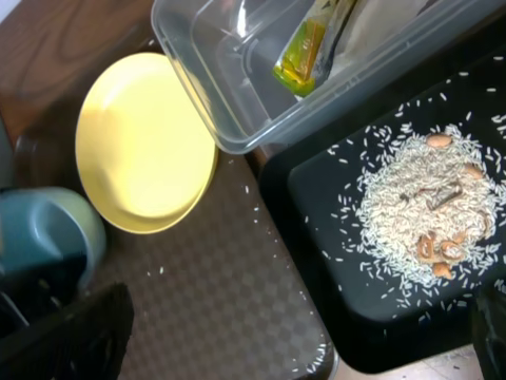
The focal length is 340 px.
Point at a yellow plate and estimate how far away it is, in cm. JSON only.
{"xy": [146, 149], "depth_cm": 37.1}
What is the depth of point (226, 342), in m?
0.344
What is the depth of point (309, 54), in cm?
26.2
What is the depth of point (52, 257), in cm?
39.8
